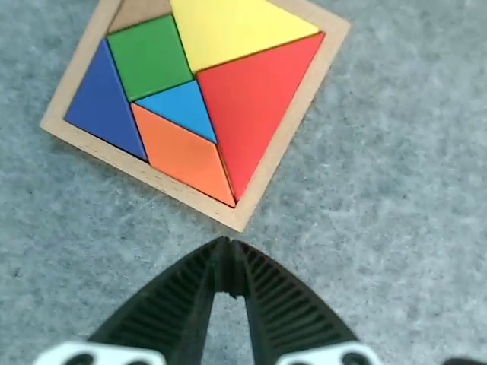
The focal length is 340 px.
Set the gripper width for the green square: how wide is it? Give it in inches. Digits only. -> 1.4
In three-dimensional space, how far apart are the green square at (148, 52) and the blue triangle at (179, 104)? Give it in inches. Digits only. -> 1.2
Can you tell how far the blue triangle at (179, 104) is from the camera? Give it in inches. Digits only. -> 6.9
